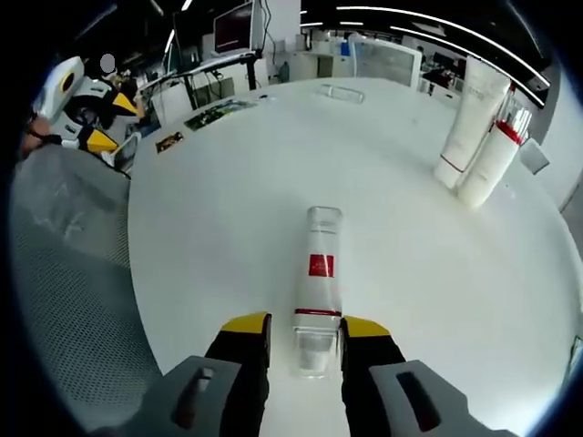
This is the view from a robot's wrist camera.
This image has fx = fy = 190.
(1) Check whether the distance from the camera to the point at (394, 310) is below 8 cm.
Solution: no
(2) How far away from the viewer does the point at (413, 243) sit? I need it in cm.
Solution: 15.8 cm
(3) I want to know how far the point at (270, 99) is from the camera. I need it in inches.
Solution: 15.3 in
